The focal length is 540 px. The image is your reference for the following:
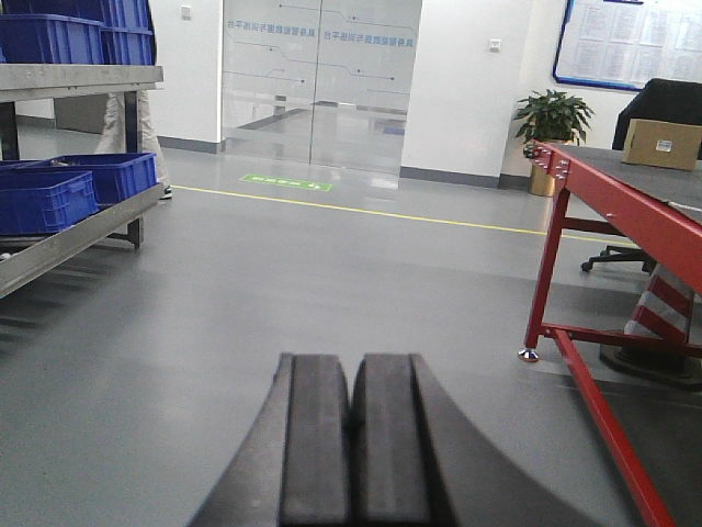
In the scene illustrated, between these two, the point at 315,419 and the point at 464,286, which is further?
the point at 464,286

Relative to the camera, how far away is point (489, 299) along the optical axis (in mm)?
2565

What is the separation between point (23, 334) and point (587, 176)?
196.6cm

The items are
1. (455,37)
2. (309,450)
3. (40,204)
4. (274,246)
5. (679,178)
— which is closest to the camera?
(309,450)

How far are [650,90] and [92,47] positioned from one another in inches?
113.77

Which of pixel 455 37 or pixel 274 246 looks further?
pixel 455 37

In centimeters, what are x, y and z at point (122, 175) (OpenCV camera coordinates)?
(-95.7, -29.6, 224.5)

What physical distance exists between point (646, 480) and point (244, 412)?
106.8 cm

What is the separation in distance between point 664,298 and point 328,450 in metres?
2.229

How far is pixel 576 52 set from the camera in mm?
4949

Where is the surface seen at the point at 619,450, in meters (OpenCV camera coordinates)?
(0.674, 0.517, 1.364)

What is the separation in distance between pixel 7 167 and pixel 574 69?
462.6 cm

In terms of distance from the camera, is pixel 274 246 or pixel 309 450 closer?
pixel 309 450

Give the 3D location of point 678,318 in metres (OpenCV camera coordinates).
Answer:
(1.188, 0.265, 1.968)

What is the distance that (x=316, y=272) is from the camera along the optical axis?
2.675 meters

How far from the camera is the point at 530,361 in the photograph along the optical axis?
2.044m

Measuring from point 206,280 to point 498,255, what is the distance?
171.9cm

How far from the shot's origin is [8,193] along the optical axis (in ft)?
6.006

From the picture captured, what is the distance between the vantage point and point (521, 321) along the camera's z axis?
2.378m

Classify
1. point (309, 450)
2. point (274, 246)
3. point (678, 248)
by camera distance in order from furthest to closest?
point (274, 246), point (678, 248), point (309, 450)

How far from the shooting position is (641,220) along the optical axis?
50.60 inches

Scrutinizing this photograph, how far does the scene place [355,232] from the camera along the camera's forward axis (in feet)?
11.083

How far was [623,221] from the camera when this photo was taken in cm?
137.7
